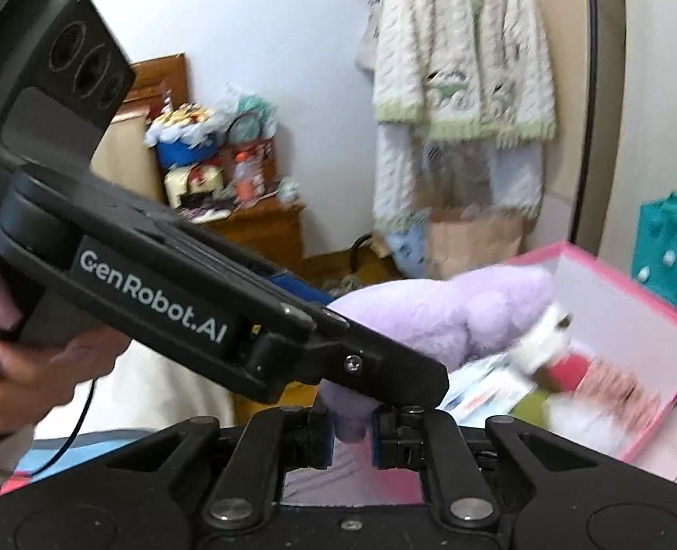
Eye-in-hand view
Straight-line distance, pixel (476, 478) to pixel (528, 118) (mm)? 1213 millimetres
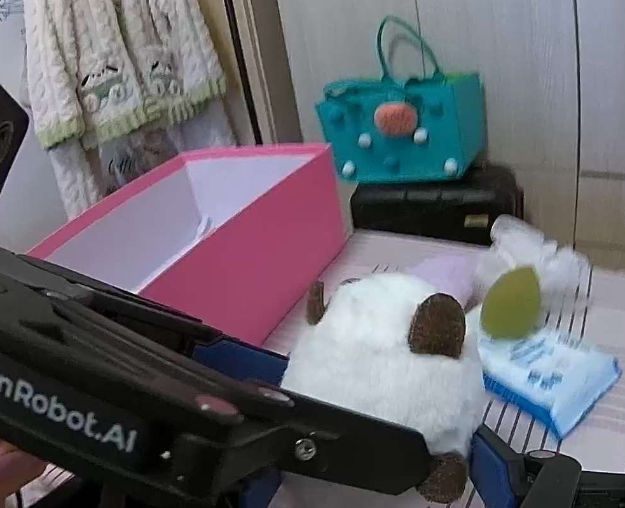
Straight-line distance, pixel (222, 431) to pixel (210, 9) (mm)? 1433 millimetres
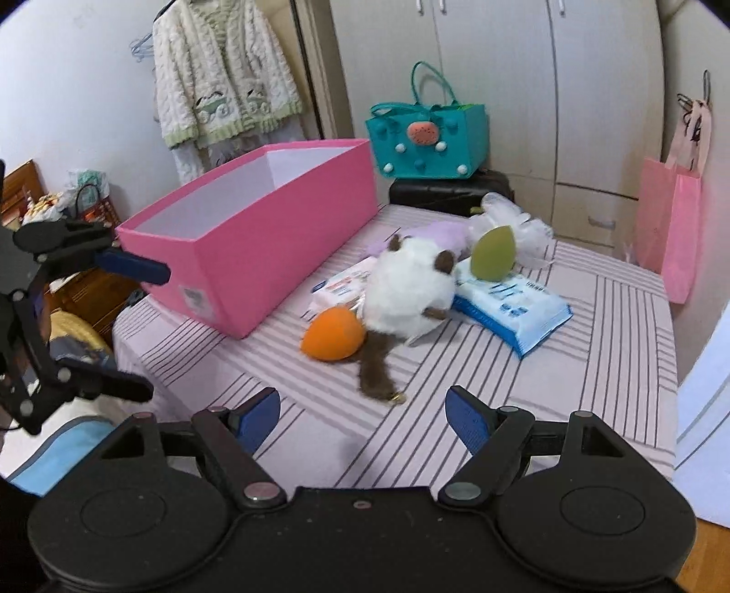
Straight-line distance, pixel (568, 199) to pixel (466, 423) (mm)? 1082 millimetres
